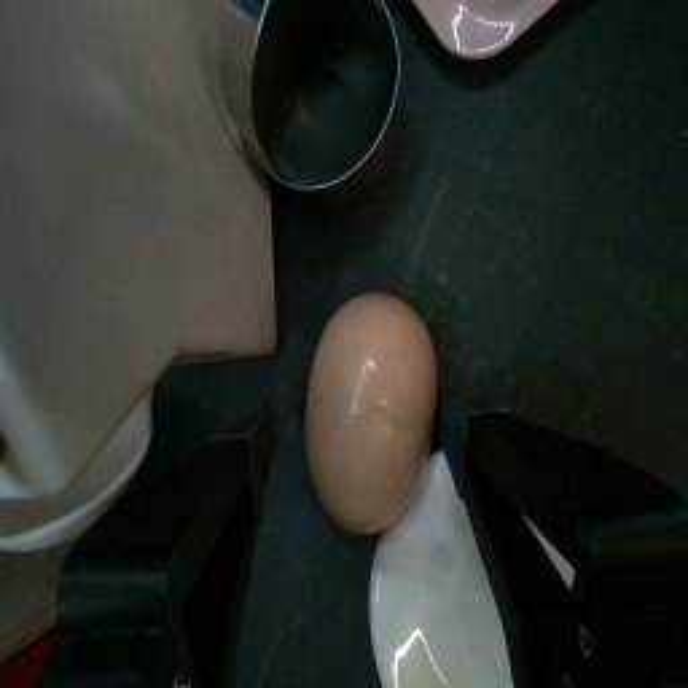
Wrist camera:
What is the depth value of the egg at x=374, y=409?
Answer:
Around 13.9 cm.
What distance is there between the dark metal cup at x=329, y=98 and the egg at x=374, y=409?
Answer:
Around 11.6 cm.
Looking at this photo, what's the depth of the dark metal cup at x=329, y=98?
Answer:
Around 19.3 cm.
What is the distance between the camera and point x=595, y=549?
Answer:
Around 7.1 cm.
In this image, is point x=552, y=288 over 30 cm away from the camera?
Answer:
No.
